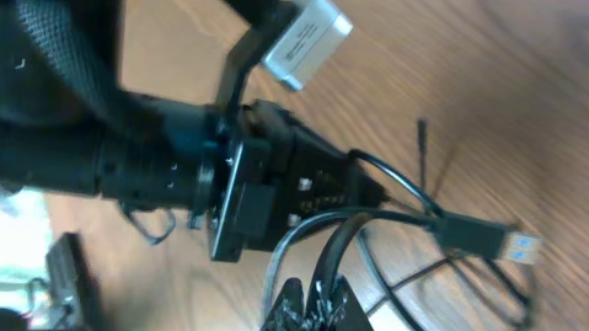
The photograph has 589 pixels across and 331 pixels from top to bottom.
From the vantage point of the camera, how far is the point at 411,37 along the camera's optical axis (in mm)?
434

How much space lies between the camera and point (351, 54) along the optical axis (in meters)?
0.472

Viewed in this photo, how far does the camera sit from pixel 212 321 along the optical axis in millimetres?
458

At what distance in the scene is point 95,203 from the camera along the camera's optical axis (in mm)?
667

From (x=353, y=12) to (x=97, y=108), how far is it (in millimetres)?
401

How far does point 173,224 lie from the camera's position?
1.756 feet

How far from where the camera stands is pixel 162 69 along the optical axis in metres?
0.684

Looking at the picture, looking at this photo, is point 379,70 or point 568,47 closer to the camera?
point 568,47

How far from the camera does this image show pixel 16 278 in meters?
1.108

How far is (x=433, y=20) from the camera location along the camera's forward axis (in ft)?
1.397

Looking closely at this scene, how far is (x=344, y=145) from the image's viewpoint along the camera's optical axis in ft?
1.428

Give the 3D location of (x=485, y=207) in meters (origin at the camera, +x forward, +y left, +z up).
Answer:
(0.338, -0.164, -0.036)

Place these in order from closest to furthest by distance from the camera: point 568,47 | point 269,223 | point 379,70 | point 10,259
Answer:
point 269,223
point 568,47
point 379,70
point 10,259

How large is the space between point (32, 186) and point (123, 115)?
0.054 metres

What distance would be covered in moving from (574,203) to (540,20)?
0.175m

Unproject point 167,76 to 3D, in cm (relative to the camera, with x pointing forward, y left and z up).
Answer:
(67.0, 21.0, 14.7)

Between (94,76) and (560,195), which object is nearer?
(94,76)

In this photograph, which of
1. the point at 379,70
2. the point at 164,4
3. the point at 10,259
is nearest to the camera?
the point at 379,70

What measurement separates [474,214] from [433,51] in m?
0.178

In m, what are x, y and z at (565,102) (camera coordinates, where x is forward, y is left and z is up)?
(0.330, -0.229, 0.053)

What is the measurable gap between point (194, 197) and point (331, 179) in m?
0.070

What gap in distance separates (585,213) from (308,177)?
239 mm

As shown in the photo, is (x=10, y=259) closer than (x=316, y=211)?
No
